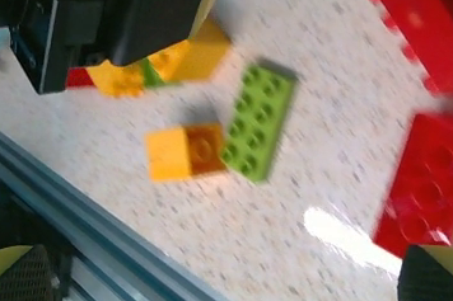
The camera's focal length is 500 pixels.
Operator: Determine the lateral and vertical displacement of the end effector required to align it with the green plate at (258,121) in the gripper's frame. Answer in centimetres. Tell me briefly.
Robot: Move 2.1 centimetres right and 6.9 centimetres down.
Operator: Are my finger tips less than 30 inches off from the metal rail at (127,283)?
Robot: yep
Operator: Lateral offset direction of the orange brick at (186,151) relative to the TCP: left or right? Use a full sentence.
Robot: The orange brick at (186,151) is positioned to the gripper's left.
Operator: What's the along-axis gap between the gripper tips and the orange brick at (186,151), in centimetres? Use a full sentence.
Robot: In the pointing direction, the distance still to close between the jaws and the orange brick at (186,151) is 17.7 centimetres.
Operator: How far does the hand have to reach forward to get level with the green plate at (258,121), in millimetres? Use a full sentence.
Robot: The approach depth from the fingertips to the green plate at (258,121) is about 173 millimetres.
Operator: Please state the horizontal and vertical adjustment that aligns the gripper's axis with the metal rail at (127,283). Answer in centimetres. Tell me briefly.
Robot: Go 7.2 centimetres left and 24.1 centimetres down.
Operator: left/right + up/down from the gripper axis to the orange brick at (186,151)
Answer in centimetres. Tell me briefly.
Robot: Move the gripper 2.0 centimetres left and 9.3 centimetres down.
